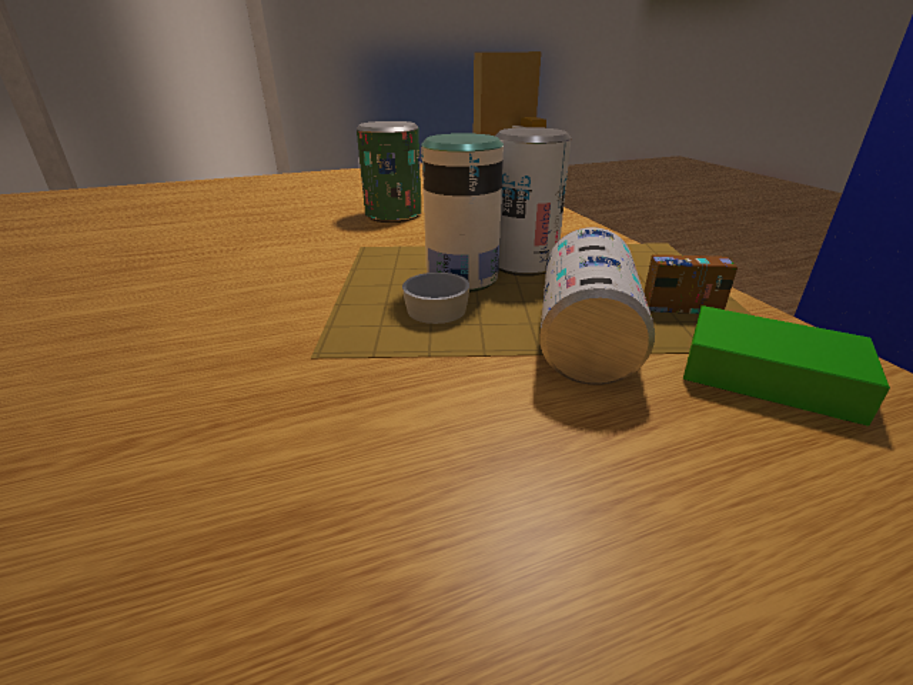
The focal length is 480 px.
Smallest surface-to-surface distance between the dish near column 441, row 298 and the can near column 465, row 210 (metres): 0.006
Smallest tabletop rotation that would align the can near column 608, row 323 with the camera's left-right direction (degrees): 79
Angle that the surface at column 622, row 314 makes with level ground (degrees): 90
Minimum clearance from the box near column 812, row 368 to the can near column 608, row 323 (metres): 0.026
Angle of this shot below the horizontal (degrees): 31
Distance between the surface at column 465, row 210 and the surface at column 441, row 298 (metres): 0.077
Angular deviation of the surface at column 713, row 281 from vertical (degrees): 0
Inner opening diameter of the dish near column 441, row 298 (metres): 0.048
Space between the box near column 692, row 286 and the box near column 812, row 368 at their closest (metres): 0.041
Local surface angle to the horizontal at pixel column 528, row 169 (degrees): 90
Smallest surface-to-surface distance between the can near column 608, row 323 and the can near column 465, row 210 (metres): 0.051
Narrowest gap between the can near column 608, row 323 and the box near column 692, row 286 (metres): 0.018
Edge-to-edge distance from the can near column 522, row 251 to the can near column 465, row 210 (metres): 0.005
